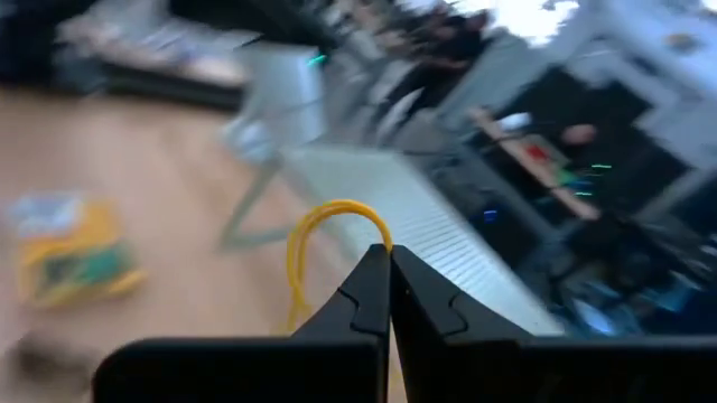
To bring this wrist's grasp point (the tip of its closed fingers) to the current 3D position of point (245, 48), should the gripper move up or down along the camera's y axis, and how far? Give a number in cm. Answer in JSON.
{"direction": "up", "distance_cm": 22.4}

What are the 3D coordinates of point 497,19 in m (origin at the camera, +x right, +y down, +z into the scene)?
(1.294, -1.655, 3.321)

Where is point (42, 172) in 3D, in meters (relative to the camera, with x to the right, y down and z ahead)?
(-0.310, -0.026, 0.355)

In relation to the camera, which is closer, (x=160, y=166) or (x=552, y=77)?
(x=160, y=166)

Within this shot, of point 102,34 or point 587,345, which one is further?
point 102,34

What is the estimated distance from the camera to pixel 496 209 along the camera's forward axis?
288.3 centimetres

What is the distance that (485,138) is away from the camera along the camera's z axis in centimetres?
306.2

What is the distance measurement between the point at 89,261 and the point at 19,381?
0.321ft

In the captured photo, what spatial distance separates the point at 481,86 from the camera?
3453 millimetres

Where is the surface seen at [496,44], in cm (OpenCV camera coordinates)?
(130.2, -144.9, 337.2)

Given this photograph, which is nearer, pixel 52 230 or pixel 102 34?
pixel 52 230

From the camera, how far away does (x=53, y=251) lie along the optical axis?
0.30 m

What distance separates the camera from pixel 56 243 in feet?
1.00

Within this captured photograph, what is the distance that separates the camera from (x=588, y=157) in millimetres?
3035

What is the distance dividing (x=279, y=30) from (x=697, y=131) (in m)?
3.81

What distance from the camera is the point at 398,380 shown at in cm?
43.2

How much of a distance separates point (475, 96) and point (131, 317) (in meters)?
3.60

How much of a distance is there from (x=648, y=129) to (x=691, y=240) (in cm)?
93.4

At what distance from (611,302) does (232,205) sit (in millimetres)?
3534

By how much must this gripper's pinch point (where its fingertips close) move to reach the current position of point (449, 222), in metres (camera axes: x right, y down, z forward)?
(0.108, 0.010, 0.357)

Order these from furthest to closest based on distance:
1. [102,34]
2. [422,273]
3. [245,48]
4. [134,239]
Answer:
[102,34] → [245,48] → [134,239] → [422,273]

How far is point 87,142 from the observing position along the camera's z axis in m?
0.42

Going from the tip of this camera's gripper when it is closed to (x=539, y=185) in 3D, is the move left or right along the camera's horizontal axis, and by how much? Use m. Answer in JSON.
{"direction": "right", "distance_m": 1.419}

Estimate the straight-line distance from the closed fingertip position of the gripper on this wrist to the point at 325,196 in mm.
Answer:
231

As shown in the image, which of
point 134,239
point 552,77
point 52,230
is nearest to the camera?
point 52,230

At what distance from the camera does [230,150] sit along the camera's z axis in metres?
0.57

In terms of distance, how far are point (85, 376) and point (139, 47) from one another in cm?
53.9
